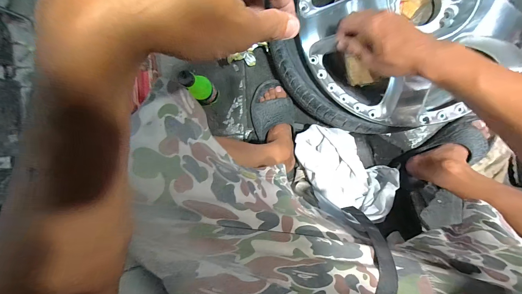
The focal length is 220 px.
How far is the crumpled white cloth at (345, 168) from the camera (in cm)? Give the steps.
Edges: (295, 136), (391, 208)
Actual span ≈ 30.9 cm
Span in pixels = sqrt((391 - 295)^2 + (208 - 136)^2) = 120 px
Depth = focal length * actual span / span in pixels = 220 * 30.9 / 120 = 56.6 cm
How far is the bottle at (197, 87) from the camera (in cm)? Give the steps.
Edges: (183, 70), (214, 102)
Actual span ≈ 11.1 cm
Span in pixels = sqrt((214 - 183)^2 + (102 - 70)^2) = 45 px
Depth = focal length * actual span / span in pixels = 220 * 11.1 / 45 = 54.3 cm
